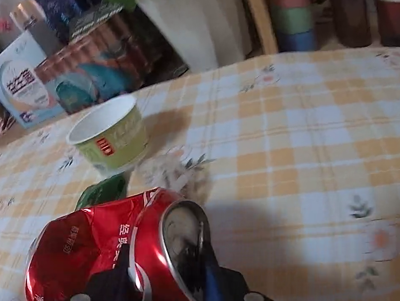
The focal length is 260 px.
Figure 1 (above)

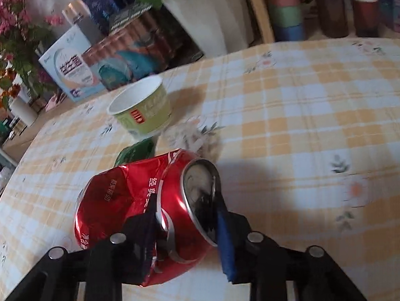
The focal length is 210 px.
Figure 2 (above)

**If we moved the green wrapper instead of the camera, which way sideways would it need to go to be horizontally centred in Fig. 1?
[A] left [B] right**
B

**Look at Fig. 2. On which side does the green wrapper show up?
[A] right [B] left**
B

